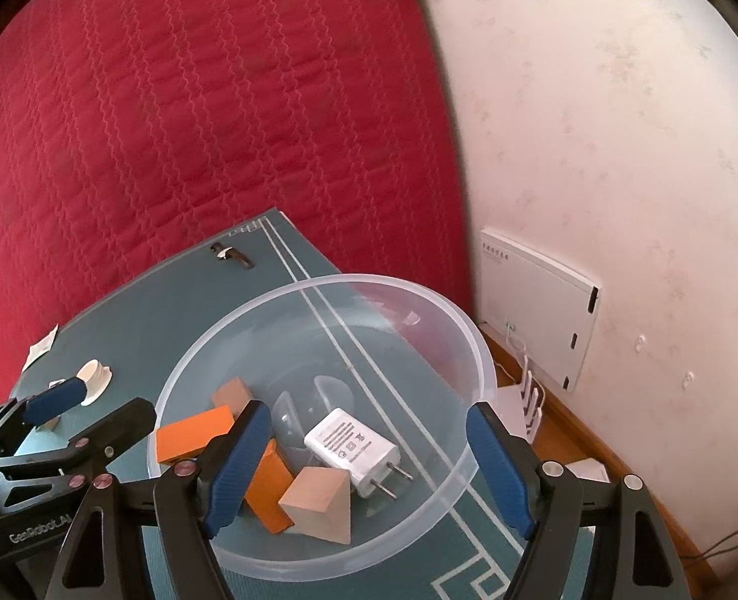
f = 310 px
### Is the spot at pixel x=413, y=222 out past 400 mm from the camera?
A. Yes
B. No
A

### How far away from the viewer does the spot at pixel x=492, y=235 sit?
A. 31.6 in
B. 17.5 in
A

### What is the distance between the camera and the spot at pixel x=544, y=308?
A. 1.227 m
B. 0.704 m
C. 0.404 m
B

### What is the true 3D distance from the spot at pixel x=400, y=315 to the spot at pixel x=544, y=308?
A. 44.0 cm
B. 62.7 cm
B

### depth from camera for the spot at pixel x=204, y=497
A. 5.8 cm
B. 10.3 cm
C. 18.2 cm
A

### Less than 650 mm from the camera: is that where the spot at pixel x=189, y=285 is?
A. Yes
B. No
A

